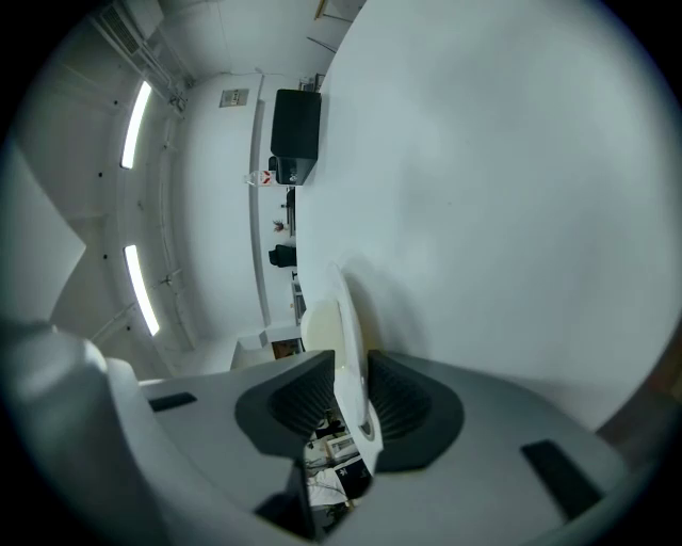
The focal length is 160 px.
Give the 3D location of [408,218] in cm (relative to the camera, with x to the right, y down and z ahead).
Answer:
(2.7, -2.3, 6.5)

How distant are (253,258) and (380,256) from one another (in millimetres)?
2786

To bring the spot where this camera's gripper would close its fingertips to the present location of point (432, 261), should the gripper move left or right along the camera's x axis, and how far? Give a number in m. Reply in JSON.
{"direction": "right", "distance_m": 0.040}

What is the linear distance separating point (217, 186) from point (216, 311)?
2.091m

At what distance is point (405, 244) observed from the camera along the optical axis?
0.227 ft

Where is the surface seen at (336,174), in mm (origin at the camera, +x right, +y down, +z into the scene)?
(-9, -93, 142)

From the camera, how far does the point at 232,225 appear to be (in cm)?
214.1

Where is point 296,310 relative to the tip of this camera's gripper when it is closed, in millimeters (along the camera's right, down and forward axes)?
(-823, 627, 2540)

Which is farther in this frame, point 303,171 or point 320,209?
point 303,171

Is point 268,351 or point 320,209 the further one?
point 268,351

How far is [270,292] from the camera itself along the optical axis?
275.4 cm

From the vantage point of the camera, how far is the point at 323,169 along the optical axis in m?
0.182

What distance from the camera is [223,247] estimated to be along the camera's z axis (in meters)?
2.172

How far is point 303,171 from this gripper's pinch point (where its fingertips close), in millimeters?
292

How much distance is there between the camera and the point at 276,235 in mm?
2498

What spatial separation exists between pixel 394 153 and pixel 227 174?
2896 mm

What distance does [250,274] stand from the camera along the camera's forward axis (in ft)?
8.086

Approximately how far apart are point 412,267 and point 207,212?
2954 mm

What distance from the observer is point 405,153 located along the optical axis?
6.0 cm

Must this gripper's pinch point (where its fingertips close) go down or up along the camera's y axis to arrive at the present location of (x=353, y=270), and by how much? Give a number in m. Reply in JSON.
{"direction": "up", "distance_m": 0.054}

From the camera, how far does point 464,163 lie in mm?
38

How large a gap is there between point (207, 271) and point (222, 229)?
0.731m

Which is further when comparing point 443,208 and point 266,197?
point 266,197

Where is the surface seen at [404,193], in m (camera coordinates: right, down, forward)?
(0.026, -0.034, 0.065)

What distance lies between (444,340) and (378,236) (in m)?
0.061

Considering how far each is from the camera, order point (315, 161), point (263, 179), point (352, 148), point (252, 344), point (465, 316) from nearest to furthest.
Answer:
point (465, 316) < point (352, 148) < point (315, 161) < point (263, 179) < point (252, 344)

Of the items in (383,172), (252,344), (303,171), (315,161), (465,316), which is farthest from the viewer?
(252,344)
